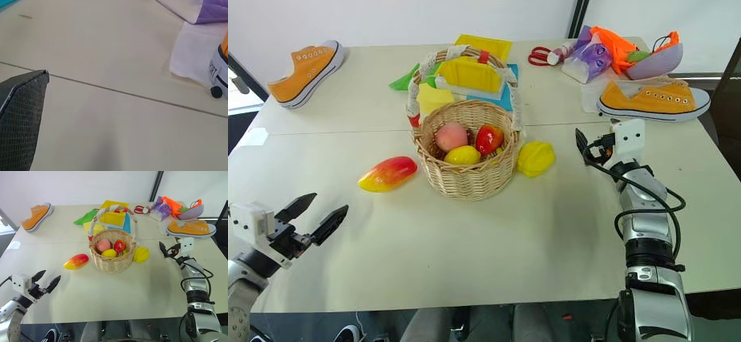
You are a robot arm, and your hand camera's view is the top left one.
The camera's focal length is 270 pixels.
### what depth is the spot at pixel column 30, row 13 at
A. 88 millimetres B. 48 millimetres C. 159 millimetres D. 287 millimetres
D

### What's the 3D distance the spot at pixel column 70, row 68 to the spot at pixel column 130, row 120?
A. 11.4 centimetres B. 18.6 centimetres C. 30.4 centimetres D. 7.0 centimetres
D

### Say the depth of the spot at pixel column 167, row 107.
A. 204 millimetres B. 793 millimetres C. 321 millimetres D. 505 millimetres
A

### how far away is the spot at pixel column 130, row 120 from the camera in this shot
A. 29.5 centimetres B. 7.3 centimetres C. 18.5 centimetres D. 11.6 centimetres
C

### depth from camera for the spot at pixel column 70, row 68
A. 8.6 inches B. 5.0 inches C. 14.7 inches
A

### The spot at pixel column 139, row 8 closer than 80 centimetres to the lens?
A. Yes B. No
A

